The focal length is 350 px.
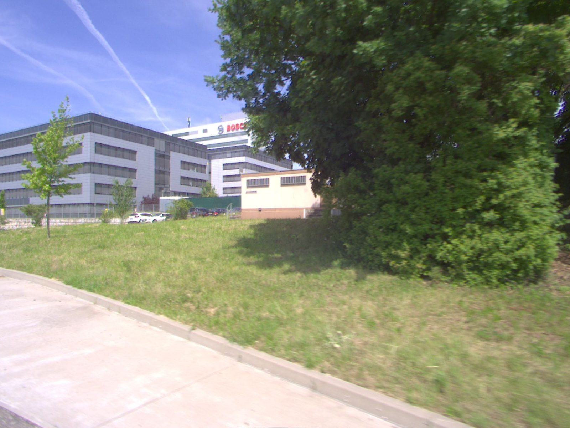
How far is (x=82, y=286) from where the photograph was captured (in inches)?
281

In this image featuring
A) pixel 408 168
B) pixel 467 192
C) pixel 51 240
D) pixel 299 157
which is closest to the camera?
pixel 467 192

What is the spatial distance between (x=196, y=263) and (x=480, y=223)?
19.5ft

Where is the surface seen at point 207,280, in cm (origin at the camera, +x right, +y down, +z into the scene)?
(-149, 123, 665)

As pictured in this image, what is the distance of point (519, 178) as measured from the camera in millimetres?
5731

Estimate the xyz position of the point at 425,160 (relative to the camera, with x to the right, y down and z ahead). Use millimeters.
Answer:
(2664, -973, 6715)

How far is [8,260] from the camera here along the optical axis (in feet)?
37.0

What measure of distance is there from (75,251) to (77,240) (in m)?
2.66

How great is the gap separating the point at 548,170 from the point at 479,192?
161cm

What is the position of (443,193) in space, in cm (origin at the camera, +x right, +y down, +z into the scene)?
(280, -34, 627)

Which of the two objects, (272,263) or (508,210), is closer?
(508,210)

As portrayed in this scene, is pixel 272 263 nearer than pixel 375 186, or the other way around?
pixel 375 186

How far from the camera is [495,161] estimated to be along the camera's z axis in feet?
20.1

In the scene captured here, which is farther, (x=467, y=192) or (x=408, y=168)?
(x=408, y=168)

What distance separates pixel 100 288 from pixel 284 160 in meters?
8.40

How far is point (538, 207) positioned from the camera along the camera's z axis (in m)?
6.20

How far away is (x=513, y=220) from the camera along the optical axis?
585cm

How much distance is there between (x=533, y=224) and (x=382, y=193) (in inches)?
99.7

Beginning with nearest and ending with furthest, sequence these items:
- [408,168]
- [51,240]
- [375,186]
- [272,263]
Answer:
[408,168] < [375,186] < [272,263] < [51,240]

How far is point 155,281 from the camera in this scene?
269 inches

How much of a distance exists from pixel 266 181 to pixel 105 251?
15.9 metres

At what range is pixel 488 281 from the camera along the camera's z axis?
19.1 feet

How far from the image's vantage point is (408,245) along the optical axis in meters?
6.52
